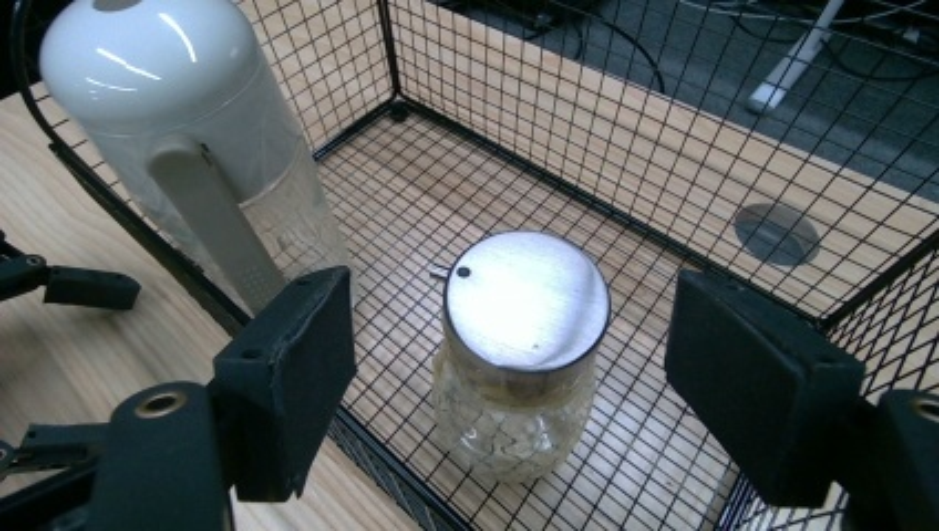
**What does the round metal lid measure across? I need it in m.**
approx. 0.048 m

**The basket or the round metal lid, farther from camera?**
the basket

